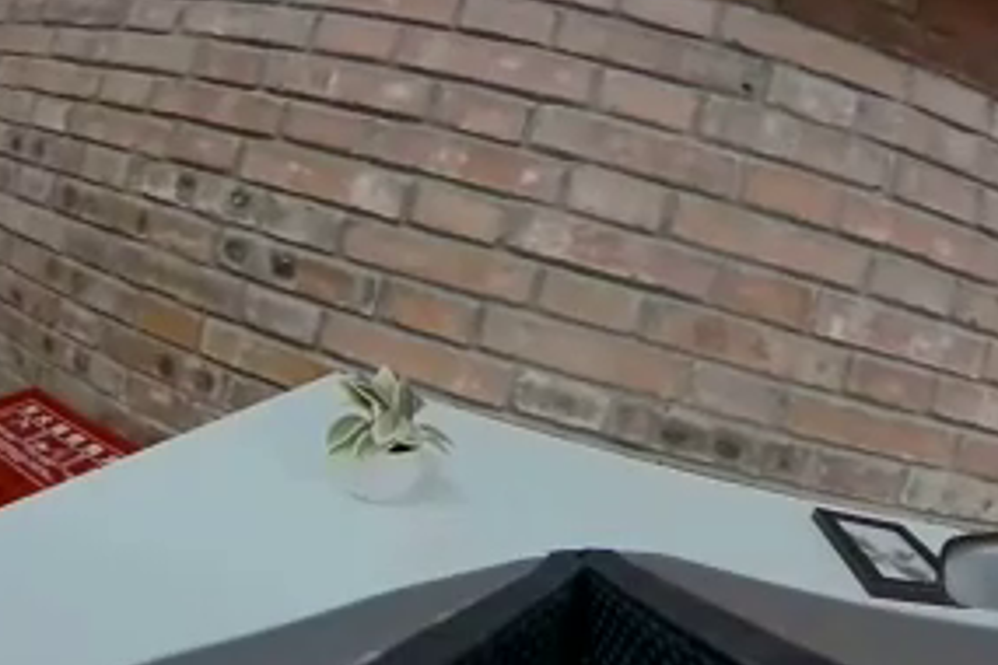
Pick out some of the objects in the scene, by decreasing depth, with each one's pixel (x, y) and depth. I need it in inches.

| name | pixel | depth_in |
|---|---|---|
| black picture frame | [838, 530] | 18.1 |
| potted plant | [383, 446] | 12.7 |

